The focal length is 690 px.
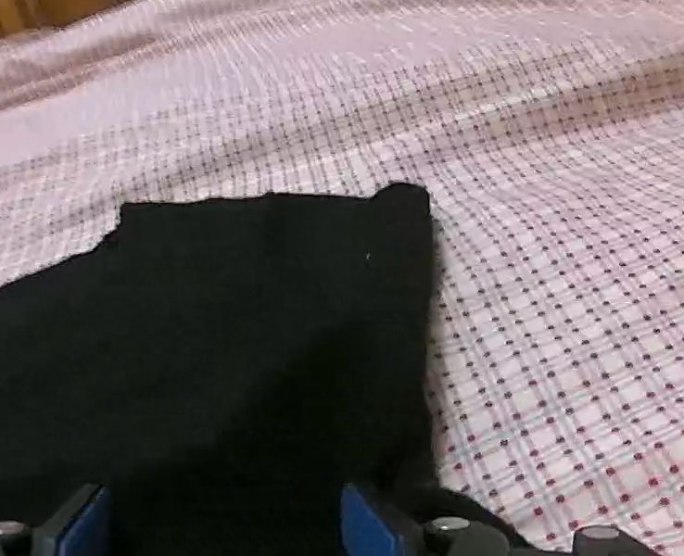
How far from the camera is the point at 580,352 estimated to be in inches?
6.75

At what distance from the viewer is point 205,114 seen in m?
0.423

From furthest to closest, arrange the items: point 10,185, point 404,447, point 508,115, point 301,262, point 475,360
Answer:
point 10,185 → point 508,115 → point 301,262 → point 475,360 → point 404,447

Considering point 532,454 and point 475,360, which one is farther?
point 475,360

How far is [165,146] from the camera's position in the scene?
1.270ft

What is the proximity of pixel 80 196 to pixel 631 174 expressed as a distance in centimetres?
27.6

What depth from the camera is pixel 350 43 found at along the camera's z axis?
1.774 feet

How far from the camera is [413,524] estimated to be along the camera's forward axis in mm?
102

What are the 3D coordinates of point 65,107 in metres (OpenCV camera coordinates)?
(-0.272, -0.178, 0.639)

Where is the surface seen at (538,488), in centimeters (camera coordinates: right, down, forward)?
(4.3, 4.4, 13.8)

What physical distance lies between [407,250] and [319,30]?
47.3cm

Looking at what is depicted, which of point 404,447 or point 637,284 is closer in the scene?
point 404,447

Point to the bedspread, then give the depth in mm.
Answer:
[678, 224], 209 mm

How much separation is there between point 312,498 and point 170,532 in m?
0.030

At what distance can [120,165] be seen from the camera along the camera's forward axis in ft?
1.254

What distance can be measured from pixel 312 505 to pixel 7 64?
913 millimetres

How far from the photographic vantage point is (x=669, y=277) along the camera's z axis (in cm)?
18.8

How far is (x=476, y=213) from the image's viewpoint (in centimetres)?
24.4
